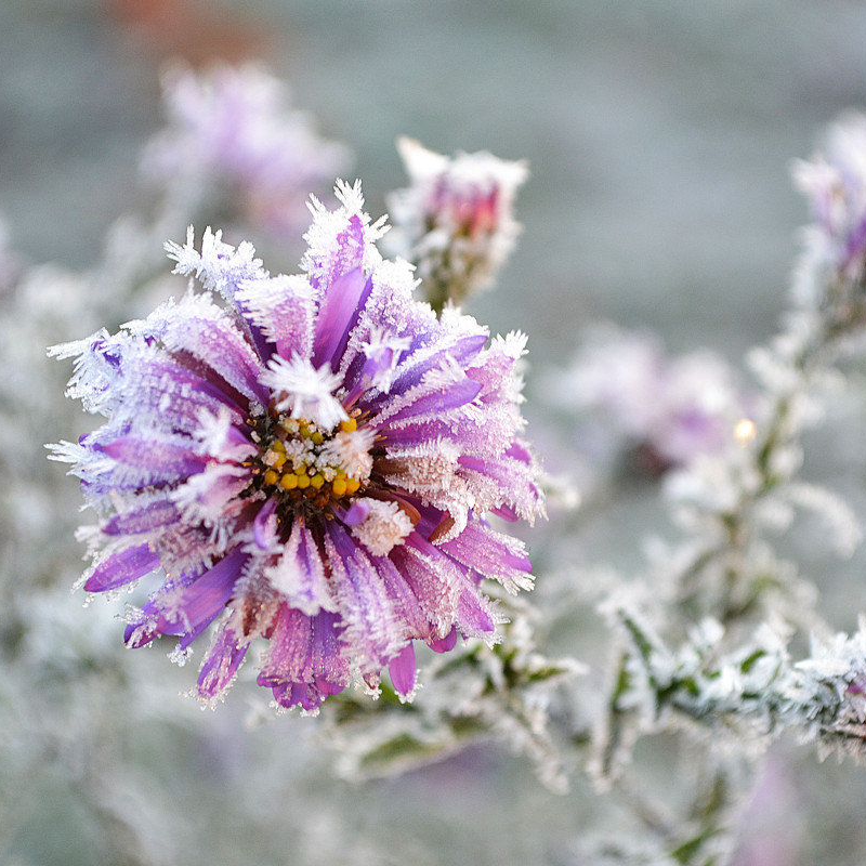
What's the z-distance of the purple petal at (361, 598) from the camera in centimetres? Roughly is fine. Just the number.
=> 9
